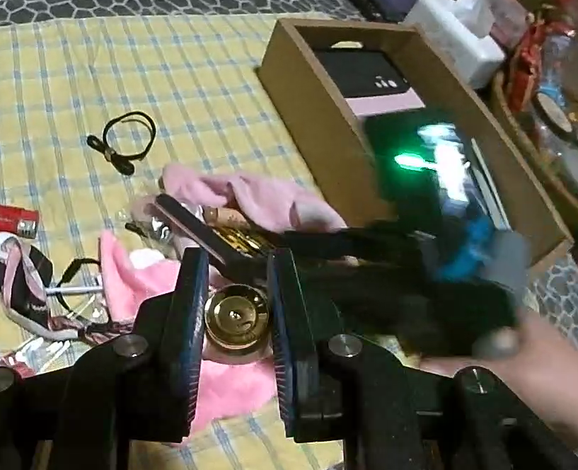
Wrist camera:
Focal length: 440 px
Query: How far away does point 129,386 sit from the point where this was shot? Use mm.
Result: roughly 75 mm
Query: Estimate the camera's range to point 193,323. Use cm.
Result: roughly 9.2 cm
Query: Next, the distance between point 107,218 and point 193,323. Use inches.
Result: roughly 11.1 in
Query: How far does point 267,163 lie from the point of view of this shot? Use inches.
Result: roughly 17.3 in
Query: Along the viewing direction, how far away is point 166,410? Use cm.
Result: roughly 7.2 cm
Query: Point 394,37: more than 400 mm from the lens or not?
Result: yes
